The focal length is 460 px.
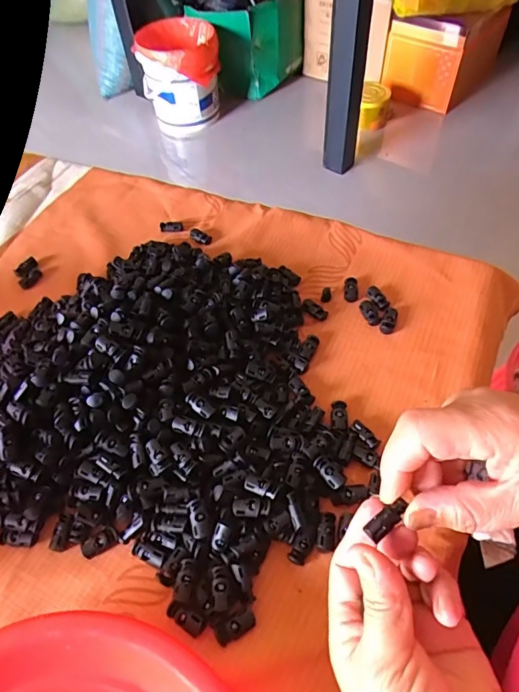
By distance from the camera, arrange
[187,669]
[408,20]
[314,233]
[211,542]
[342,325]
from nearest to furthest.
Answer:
1. [187,669]
2. [211,542]
3. [342,325]
4. [314,233]
5. [408,20]

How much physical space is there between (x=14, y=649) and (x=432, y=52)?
178.6cm

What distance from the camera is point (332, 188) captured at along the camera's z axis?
1.784 meters

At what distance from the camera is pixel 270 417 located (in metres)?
0.386

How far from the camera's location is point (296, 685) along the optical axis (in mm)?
290

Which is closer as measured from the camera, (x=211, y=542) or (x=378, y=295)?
(x=211, y=542)

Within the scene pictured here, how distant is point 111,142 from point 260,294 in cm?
172.6

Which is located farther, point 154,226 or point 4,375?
point 154,226

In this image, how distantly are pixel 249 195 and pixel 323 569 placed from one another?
1.670 m

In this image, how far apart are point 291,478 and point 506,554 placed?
0.153 meters

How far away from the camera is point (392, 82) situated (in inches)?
63.21

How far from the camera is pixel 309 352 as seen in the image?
436 mm

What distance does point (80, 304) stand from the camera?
447mm

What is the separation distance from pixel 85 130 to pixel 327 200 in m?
1.011

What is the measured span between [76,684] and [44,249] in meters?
0.446

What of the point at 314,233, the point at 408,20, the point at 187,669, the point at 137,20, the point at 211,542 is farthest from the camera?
the point at 137,20

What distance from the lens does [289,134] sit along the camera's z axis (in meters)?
1.680

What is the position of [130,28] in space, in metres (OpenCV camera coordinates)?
(-0.423, -1.041, 1.524)

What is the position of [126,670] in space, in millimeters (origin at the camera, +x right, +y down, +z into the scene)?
(-80, 196, 280)

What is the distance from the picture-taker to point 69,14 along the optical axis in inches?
78.61

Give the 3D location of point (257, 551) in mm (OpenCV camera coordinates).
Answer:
(-2, 148, 333)

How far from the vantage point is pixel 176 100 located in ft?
4.940
